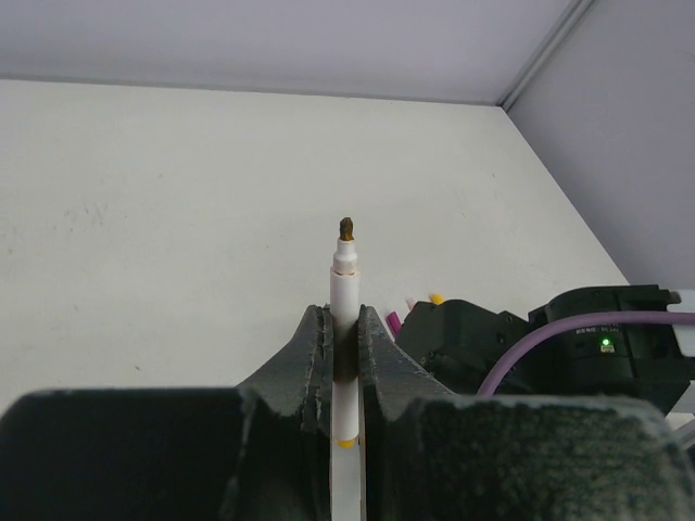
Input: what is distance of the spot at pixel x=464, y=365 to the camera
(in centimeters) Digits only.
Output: 25.9
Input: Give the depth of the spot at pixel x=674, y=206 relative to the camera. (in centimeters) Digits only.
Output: 72.8
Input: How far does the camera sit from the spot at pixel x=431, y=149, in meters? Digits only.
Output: 0.782
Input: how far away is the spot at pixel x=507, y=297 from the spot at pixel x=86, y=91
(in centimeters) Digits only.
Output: 67.2
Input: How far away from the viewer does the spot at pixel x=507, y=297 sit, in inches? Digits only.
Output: 25.3
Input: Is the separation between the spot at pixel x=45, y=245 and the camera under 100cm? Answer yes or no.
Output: yes
